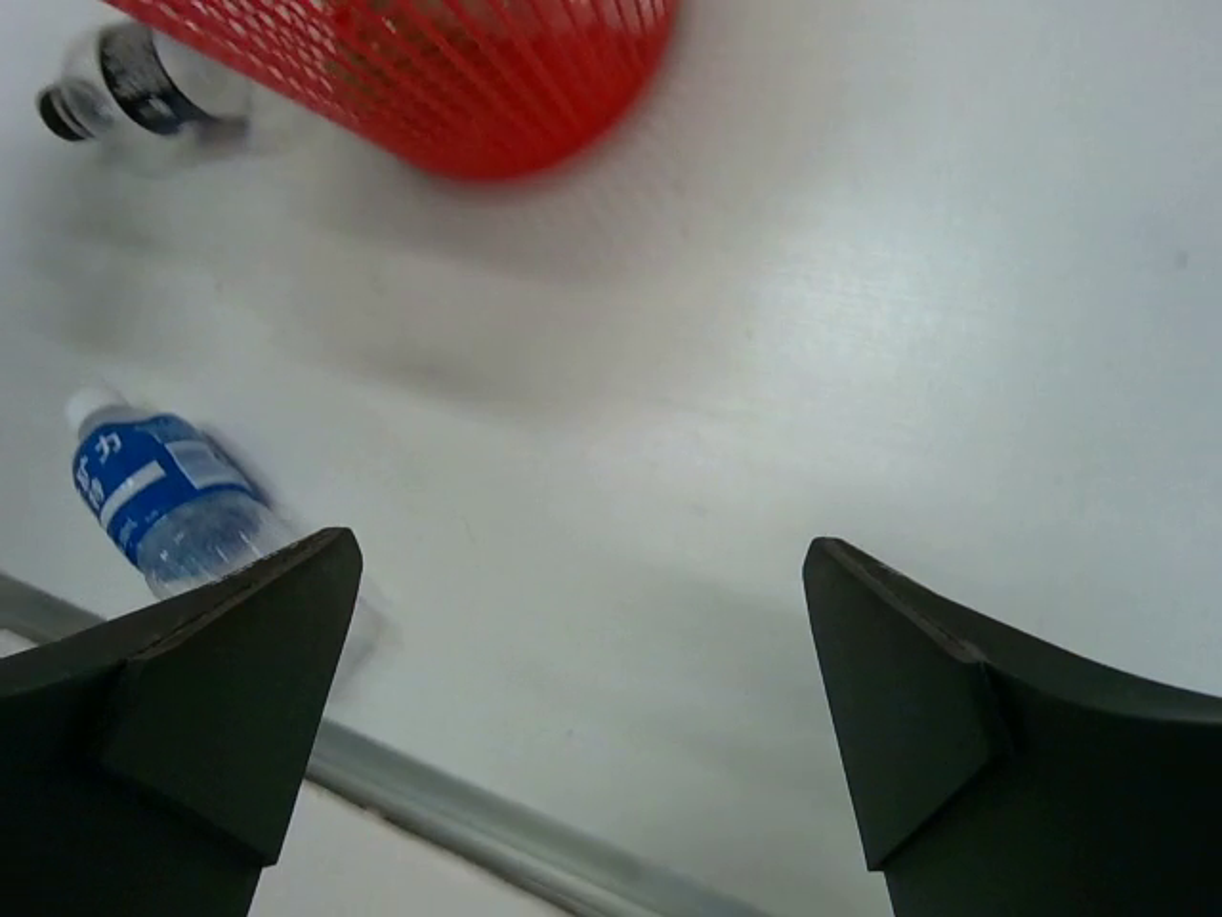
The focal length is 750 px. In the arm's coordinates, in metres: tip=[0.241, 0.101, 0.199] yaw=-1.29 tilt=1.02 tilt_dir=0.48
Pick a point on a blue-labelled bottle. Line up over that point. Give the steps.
Blue-labelled bottle: pixel (163, 497)
Going straight down, the gripper lands at: (729, 551)
Gap right in the picture: about -0.257 m
Gap up in the picture: about 0.023 m
Picture right, in the arm's axes = (cos(yaw), sin(yaw)) = (cos(-1.29), sin(-1.29)) = (0.277, -0.961)
Picture up, in the arm's axes = (-sin(yaw), cos(yaw)) = (0.961, 0.277)
Move = gap right * picture right + gap up * picture up = -0.257 * (0.277, -0.961) + 0.023 * (0.961, 0.277) = (-0.049, 0.253) m
New position = tip + move = (0.241, 0.101) + (-0.049, 0.253) = (0.192, 0.354) m
Length of the move = sqrt((-0.049)^2 + 0.253^2) = 0.258 m
Lined up to begin with (within 0.02 m)? 0.258 >= 0.02, so no
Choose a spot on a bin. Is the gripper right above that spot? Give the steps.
Bin: pixel (442, 65)
Going straight down, the gripper lands at: (729, 551)
Gap right in the picture: about -0.086 m
Gap up in the picture: about 0.175 m
Picture right, in the arm's axes = (cos(yaw), sin(yaw)) = (cos(-1.29), sin(-1.29)) = (0.277, -0.961)
Picture up, in the arm's axes = (-sin(yaw), cos(yaw)) = (0.961, 0.277)
Move = gap right * picture right + gap up * picture up = -0.086 * (0.277, -0.961) + 0.175 * (0.961, 0.277) = (0.144, 0.131) m
New position = tip + move = (0.241, 0.101) + (0.144, 0.131) = (0.385, 0.232) m
Length of the move = sqrt(0.144^2 + 0.131^2) = 0.195 m
Lined up (within 0.02 m)? 0.195 >= 0.02, so no
